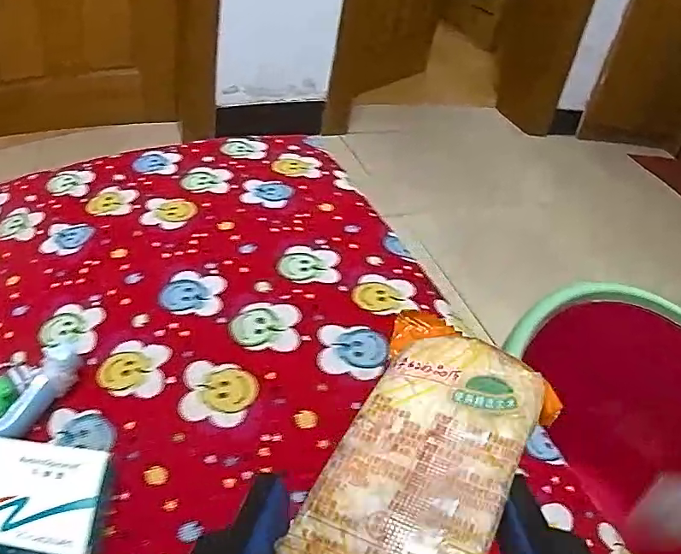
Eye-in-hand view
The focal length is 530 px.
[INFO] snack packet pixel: (417, 520)
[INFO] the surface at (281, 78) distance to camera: 1.5 meters.
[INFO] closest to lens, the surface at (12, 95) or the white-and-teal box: The white-and-teal box.
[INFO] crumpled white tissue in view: No.
